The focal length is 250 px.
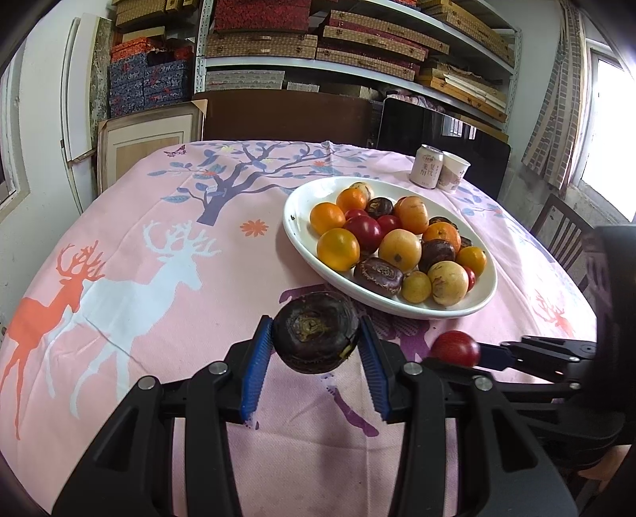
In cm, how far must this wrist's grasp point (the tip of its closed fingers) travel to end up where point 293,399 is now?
5.7

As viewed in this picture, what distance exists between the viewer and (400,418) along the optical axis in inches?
2.49

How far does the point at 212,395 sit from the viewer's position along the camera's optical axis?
63 mm

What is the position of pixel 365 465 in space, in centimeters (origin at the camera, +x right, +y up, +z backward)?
(3.1, -12.3, -10.8)

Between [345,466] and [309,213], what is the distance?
0.26 m

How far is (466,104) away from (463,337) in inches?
61.78

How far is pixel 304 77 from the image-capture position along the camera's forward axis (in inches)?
40.19

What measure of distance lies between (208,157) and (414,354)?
1.675 feet

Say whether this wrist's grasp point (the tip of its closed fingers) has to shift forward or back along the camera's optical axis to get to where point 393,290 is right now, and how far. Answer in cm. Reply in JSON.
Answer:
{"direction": "forward", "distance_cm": 6.0}

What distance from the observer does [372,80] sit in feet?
3.43

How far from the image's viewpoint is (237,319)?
0.18 m

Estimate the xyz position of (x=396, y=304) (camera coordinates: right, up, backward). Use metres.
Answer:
(0.058, -0.030, -0.165)

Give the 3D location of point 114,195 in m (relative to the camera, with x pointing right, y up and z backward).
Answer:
(-0.333, 0.110, -0.294)

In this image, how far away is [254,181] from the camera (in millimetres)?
373

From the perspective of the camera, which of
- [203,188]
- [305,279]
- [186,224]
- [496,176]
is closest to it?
[305,279]

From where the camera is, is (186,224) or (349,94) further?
(349,94)

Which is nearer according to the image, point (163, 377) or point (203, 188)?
point (163, 377)

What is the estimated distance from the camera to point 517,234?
371 millimetres

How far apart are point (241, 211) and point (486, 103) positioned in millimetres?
1627

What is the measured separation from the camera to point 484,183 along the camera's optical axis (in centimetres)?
124.0

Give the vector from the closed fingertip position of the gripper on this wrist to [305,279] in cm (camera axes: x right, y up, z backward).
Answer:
(-0.8, 1.9, -9.5)

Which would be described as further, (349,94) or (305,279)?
(349,94)

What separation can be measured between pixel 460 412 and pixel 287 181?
39.9 centimetres

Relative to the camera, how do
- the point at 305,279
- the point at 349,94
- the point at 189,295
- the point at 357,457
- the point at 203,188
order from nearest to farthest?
the point at 357,457, the point at 189,295, the point at 305,279, the point at 203,188, the point at 349,94

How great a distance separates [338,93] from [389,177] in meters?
0.93

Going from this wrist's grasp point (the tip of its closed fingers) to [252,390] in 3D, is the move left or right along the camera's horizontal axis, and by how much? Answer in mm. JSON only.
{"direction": "left", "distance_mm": 22}

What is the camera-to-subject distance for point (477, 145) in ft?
3.61
